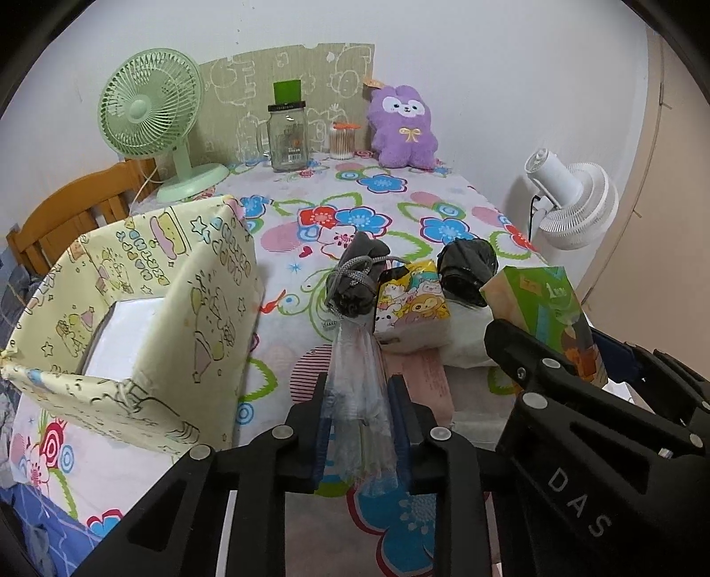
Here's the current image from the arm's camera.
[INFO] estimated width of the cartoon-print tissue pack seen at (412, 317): 5cm
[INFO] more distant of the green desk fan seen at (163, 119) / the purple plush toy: The purple plush toy
